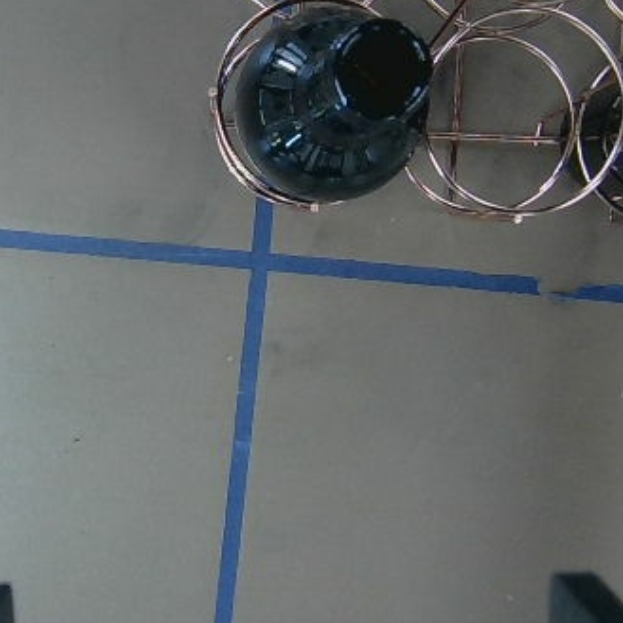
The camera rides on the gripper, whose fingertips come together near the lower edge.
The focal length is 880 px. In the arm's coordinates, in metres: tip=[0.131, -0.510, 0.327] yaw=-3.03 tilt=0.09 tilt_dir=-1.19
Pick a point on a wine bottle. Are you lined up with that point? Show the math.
Wine bottle: pixel (334, 86)
Spot straight below the gripper: (249, 375)
Error right in the image: about 0.020 m
Error up in the image: about 0.107 m
Image right, in the arm's axes = (cos(yaw), sin(yaw)) = (cos(-3.03), sin(-3.03)) = (-0.994, -0.111)
Image up, in the arm's axes = (-sin(yaw), cos(yaw)) = (0.111, -0.994)
Move = error right * image right + error up * image up = 0.020 * (-0.994, -0.111) + 0.107 * (0.111, -0.994) = (-0.008, -0.109) m
Goal = tip + move = (0.131, -0.510) + (-0.008, -0.109) = (0.123, -0.619) m
Distance to move = sqrt((-0.008)^2 + (-0.109)^2) = 0.109 m
Lined up (within 0.02 m)? 0.109 >= 0.02, so no
